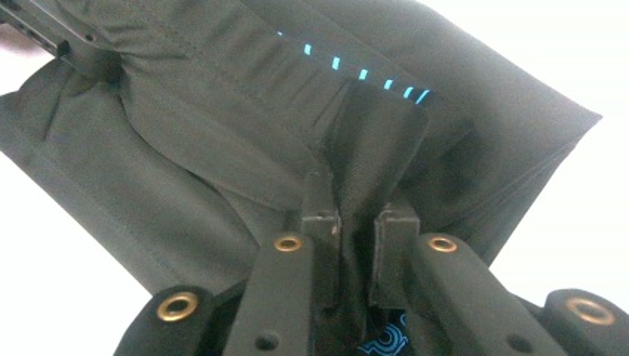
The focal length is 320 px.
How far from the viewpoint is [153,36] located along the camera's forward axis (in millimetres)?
126

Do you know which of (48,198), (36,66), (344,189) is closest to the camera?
(344,189)

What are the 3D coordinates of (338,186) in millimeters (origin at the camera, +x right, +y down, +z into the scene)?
(7, 2, 90)

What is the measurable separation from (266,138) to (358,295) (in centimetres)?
6.8

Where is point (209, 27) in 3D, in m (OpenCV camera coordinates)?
(-0.042, -0.061, 0.130)

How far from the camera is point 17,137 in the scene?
0.147 metres

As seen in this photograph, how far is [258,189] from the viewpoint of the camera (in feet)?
0.383

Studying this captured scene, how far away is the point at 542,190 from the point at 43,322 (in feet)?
0.575

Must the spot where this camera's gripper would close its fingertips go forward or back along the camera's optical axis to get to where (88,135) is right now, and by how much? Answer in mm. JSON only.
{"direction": "forward", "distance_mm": 30}

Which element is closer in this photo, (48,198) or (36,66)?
(48,198)

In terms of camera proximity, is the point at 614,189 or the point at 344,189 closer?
the point at 344,189

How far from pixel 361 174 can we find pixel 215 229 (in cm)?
5.7

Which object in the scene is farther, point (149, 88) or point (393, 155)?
point (149, 88)

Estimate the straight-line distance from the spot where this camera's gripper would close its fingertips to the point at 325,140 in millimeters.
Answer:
21

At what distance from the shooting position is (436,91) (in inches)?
4.55

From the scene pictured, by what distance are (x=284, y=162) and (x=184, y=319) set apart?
2.89 inches

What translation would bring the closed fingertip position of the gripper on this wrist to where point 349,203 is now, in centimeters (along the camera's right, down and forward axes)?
(0.0, 0.0, -2.8)

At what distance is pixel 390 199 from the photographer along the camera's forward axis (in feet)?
0.278

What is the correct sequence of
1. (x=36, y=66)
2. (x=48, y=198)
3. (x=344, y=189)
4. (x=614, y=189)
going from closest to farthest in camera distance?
(x=344, y=189) < (x=614, y=189) < (x=48, y=198) < (x=36, y=66)

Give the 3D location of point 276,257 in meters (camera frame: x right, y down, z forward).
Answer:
(-0.008, 0.016, 0.066)

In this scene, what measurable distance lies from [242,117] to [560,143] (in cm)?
10.7

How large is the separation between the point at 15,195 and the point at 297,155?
0.405 feet

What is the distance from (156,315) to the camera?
0.179 feet

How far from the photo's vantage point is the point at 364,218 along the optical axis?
0.083 m

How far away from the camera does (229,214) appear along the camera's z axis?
0.117 meters

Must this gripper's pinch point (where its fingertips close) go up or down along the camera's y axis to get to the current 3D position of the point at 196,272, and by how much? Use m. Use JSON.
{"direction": "down", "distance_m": 0.025}

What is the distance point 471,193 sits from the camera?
0.099 metres
